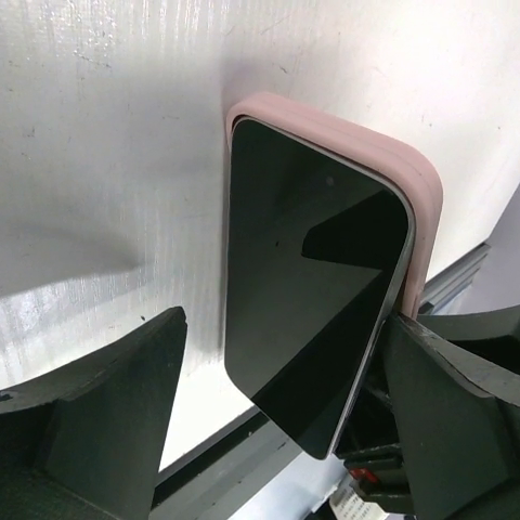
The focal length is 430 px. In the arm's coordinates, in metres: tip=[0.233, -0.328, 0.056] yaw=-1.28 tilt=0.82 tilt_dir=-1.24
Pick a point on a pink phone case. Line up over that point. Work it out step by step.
Pink phone case: pixel (390, 157)
Spot straight below the gripper: (235, 279)
Offset right in the picture ≈ 0.022 m
Offset up in the picture ≈ 0.062 m
Picture right, in the arm's axes = (cos(yaw), sin(yaw)) = (cos(-1.28), sin(-1.28)) = (0.287, -0.958)
Picture up, in the arm's axes = (-sin(yaw), cos(yaw)) = (0.958, 0.287)
Move = offset right · picture right + offset up · picture up = 0.022 · (0.287, -0.958) + 0.062 · (0.958, 0.287) = (0.066, -0.003) m
New position = tip + move = (0.233, -0.328) + (0.066, -0.003) = (0.299, -0.331) m
Length of the move = √(0.066² + (-0.003)²) = 0.066 m
Already lined up (within 0.02 m)? 0.066 ≥ 0.02, so no
